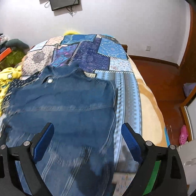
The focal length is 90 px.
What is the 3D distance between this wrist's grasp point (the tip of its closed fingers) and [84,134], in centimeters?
11.4

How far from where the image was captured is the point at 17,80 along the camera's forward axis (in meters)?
0.41

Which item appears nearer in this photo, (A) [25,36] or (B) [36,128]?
(B) [36,128]

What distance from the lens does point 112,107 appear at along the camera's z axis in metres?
0.25

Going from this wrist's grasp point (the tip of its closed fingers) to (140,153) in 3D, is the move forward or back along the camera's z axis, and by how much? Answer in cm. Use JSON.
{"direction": "back", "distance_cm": 6.6}

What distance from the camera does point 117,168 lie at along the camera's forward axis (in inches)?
6.77

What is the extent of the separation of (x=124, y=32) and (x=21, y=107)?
1481 millimetres

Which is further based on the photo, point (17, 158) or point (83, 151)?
point (83, 151)

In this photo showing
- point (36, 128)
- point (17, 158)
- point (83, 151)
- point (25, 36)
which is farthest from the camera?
point (25, 36)

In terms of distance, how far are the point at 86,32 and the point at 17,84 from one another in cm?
119.1

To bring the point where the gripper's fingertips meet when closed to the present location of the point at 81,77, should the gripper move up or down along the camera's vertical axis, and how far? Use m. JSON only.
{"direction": "up", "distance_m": 0.109}

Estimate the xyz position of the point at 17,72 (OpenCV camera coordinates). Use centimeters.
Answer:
(-55.2, -18.8, 44.6)

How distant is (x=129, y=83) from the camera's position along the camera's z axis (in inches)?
13.52

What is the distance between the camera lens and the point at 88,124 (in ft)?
0.79

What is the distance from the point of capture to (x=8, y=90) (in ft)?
1.15

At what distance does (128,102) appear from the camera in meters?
0.29

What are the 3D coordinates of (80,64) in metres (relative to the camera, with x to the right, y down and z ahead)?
(-0.085, -0.168, 0.444)

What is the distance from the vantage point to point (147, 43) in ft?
3.88

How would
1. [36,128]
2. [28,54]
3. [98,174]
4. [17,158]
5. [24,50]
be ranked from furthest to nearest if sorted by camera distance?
1. [24,50]
2. [28,54]
3. [36,128]
4. [98,174]
5. [17,158]

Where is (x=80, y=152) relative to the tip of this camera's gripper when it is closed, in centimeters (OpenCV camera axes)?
(-2.4, 9.2, 6.6)

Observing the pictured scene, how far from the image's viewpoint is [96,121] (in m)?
0.24

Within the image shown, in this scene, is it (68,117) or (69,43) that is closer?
(68,117)

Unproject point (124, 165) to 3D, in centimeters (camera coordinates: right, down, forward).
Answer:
(7.0, 16.1, 17.4)

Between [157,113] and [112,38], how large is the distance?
25.01 inches

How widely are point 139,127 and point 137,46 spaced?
148.2 centimetres

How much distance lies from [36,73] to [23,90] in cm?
18.4

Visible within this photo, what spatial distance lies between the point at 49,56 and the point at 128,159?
67.2cm
